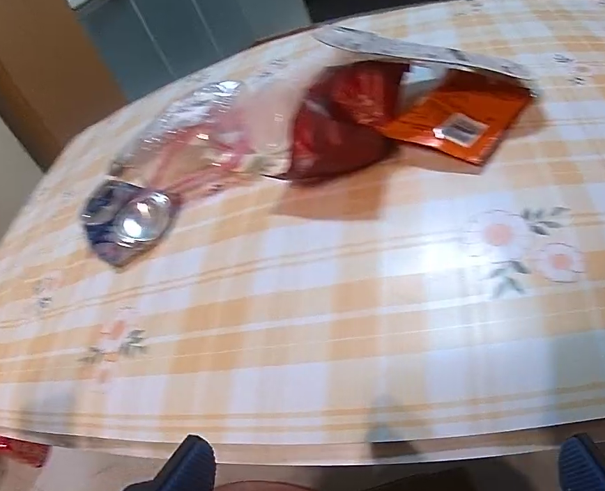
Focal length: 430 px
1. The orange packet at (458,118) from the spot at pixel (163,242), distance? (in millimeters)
Just about 248 millimeters.
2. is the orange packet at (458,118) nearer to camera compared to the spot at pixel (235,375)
nope
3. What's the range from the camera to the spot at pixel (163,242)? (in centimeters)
34.8 centimeters from the camera.
